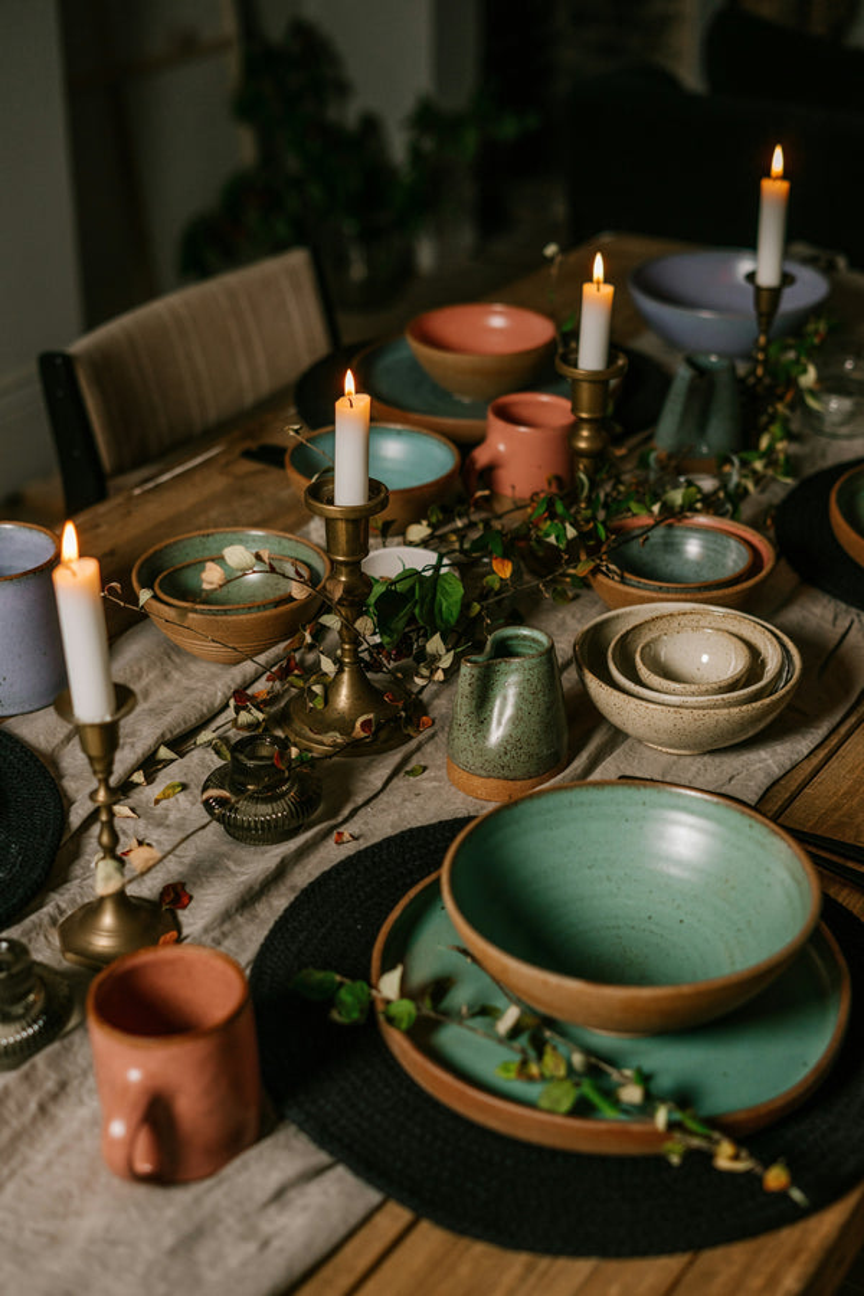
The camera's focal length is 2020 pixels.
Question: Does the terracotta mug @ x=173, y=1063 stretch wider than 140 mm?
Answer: no

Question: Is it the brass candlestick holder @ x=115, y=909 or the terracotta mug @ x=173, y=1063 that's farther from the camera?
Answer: the brass candlestick holder

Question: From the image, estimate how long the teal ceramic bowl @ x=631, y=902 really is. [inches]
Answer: 8.4 in

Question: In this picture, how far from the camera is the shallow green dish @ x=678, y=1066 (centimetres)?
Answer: 105.2 cm

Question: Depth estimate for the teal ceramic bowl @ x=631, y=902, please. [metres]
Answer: 1.149 m

